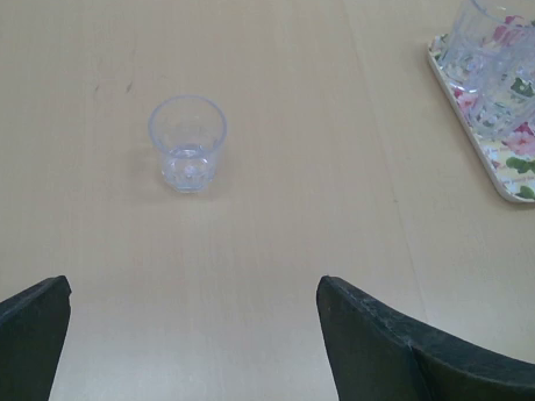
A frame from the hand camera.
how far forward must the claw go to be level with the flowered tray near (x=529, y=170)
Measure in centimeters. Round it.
25 cm
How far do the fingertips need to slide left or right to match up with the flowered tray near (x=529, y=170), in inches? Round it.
right by 13 in
